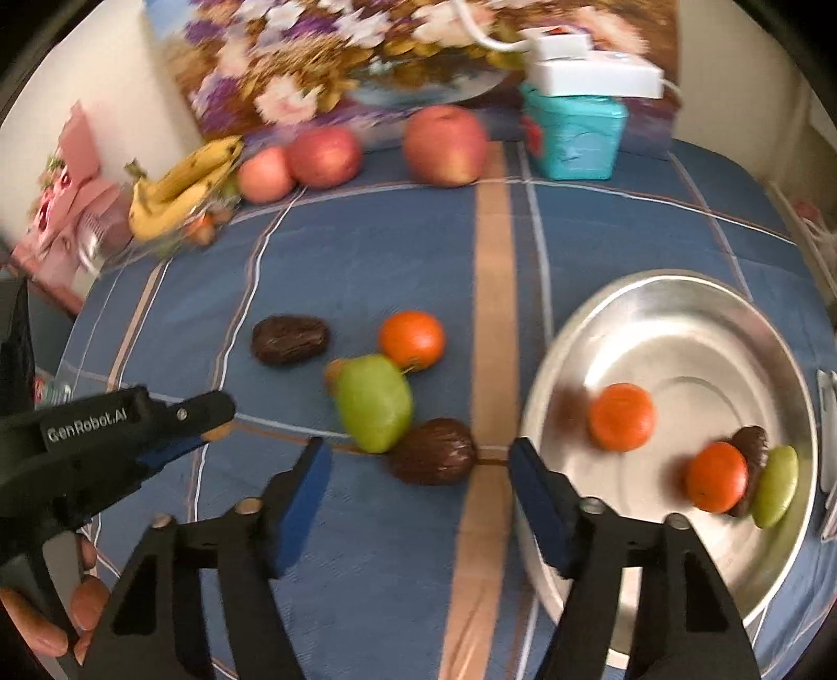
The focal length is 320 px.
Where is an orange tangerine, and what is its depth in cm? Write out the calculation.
Location: (412, 340)
Endpoints: (377, 341), (444, 341)
Span in the image = 444 − 377 = 67 px
Actual span ≈ 3.6 cm
Distance from the camera = focal length × actual span ÷ span in the image = 320 × 3.6 ÷ 67 = 17.2 cm
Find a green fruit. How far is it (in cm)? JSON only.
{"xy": [373, 401], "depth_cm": 15.1}
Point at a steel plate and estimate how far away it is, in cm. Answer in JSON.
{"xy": [680, 325], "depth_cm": 15.6}
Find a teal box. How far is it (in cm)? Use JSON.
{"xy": [573, 136], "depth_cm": 19.0}
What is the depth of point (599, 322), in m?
0.15
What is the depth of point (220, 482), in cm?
18.6
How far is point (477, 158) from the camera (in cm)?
22.2
